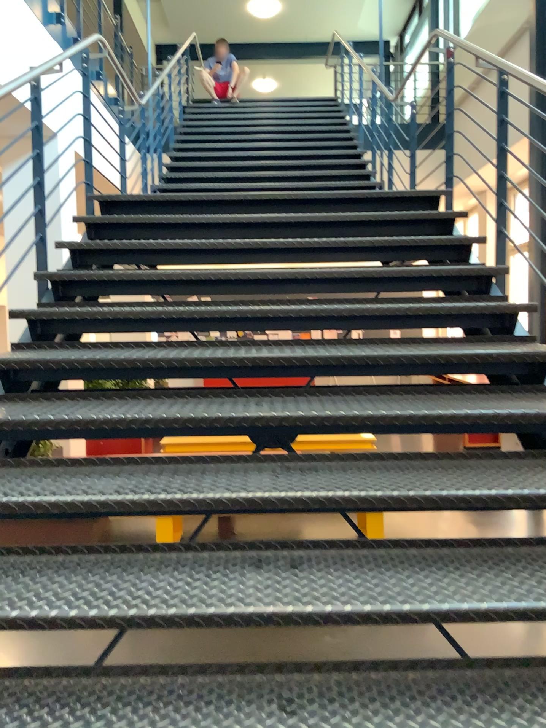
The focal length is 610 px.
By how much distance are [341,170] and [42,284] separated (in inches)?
89.1

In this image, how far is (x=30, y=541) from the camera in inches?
86.8

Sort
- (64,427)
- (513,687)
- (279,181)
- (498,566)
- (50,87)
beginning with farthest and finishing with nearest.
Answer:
(279,181), (50,87), (64,427), (498,566), (513,687)

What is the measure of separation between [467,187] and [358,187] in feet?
2.47

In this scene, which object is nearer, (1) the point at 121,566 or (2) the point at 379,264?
(1) the point at 121,566

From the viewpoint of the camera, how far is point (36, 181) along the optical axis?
2.90 m

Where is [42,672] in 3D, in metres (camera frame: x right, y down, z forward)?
(-0.55, 0.73, 1.45)

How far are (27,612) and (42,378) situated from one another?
3.37 feet

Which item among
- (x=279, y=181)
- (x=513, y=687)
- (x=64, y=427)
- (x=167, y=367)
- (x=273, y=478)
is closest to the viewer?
(x=513, y=687)

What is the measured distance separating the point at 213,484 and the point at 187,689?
54 cm

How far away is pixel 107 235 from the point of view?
319 centimetres

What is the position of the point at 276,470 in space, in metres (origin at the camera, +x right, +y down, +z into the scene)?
(0.01, 0.32, 1.83)

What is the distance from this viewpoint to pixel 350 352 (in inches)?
89.6

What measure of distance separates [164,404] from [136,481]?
36 centimetres

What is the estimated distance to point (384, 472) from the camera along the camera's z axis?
1774 mm

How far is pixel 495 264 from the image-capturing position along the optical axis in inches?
117

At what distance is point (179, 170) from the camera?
157 inches

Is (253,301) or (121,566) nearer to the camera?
(121,566)

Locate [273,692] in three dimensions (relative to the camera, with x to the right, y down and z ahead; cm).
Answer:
(0, 72, 135)

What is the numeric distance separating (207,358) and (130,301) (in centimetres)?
53

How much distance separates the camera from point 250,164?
162 inches

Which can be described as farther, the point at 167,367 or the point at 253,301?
the point at 253,301

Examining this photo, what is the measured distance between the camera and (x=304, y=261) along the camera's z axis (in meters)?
3.11
